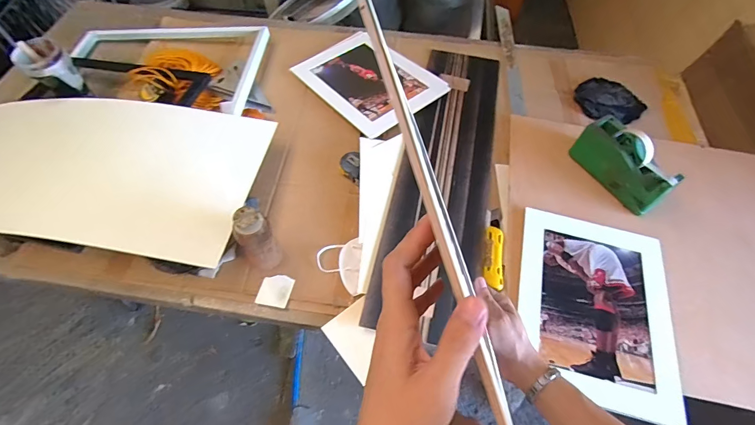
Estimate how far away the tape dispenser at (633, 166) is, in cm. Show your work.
Endpoints: (586, 126), (664, 197)
True size ≈ 21.9 cm
Size in pixels = √((664 − 586)² + (197 − 126)²) = 105 px
Focal length ≈ 370 px
Distance from the camera = focal length × true size / size in pixels = 370 × 21.9 / 105 = 77.2 cm
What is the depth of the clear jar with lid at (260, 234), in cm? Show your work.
Endpoints: (240, 207), (271, 269)
True size ≈ 12.2 cm
Size in pixels = √((271 − 240)² + (269 − 207)²) = 69 px
Distance from the camera = focal length × true size / size in pixels = 370 × 12.2 / 69 = 65.4 cm
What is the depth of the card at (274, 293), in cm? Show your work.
Endpoints: (280, 274), (269, 306)
True size ≈ 6.3 cm
Size in pixels = √((280 − 269)² + (306 − 274)²) = 34 px
Distance from the camera = focal length × true size / size in pixels = 370 × 6.3 / 34 = 68.6 cm
